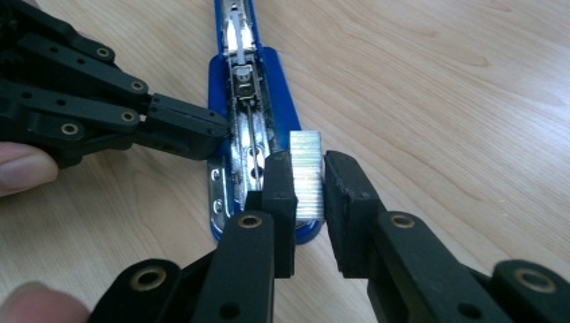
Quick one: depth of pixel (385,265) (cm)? 6.7 cm
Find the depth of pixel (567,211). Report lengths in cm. 15.1 cm
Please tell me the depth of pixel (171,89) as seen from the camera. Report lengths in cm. 20.2 cm
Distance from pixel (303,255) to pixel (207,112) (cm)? 8.7 cm
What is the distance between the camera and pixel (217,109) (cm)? 17.9 cm
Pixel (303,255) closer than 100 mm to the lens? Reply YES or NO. NO
